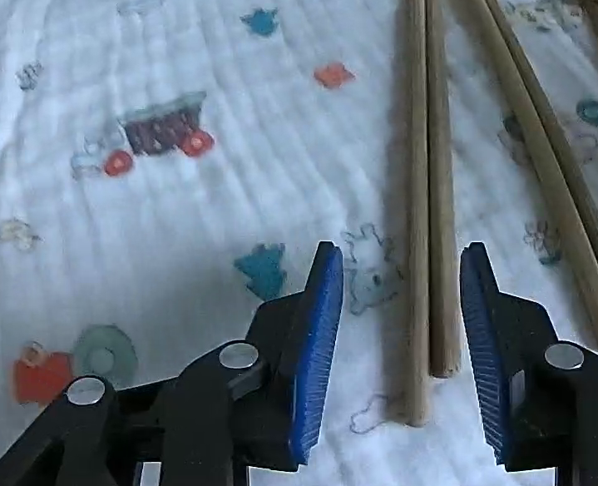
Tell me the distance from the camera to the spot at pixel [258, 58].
Approximately 18.8 centimetres.
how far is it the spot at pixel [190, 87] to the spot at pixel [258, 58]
I get 2.9 centimetres.
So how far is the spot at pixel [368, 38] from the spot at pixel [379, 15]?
1.5 centimetres or so.
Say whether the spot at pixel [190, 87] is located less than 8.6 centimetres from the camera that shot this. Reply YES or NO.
NO
